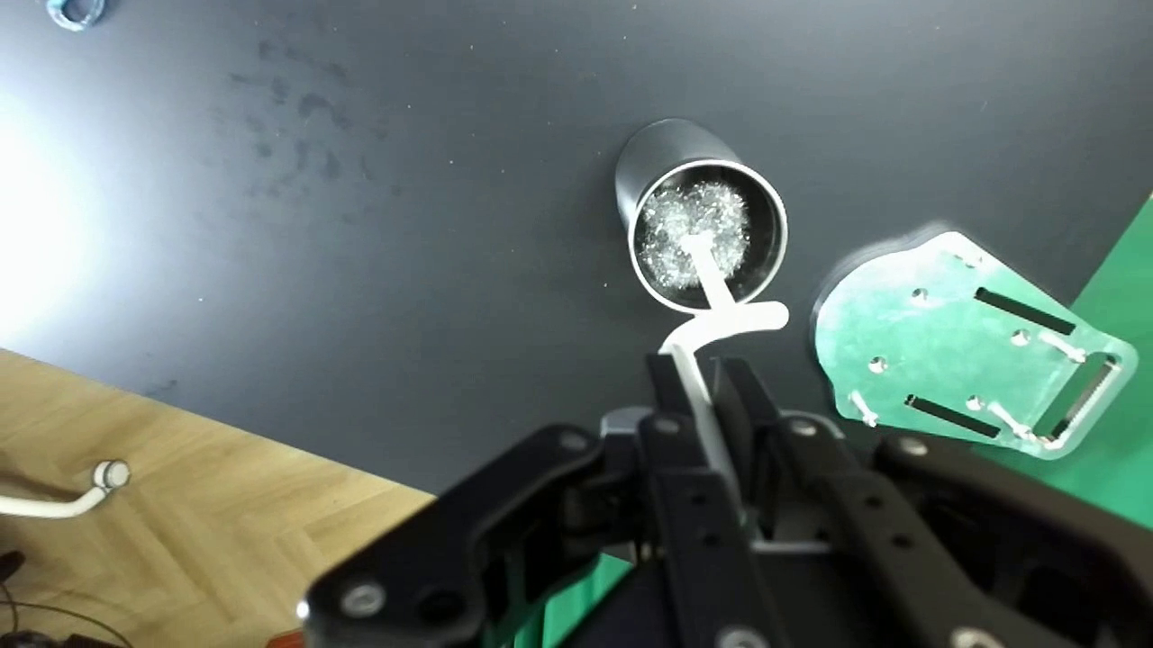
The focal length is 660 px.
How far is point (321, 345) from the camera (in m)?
0.645
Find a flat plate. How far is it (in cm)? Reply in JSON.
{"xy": [950, 360], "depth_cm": 59.7}
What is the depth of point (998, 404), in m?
0.610
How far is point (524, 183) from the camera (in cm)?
57.9
